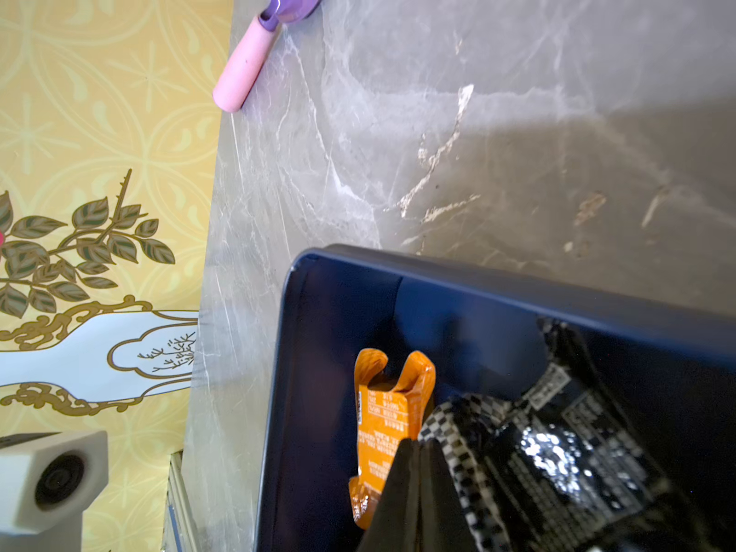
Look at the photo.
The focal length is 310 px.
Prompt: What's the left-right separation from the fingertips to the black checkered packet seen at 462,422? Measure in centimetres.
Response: 1.6 centimetres right

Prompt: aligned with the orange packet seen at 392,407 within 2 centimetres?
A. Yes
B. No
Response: A

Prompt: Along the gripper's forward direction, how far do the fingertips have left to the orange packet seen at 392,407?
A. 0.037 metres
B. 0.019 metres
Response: B

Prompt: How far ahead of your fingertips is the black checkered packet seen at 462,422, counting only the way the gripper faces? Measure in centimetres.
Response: 0.5 centimetres

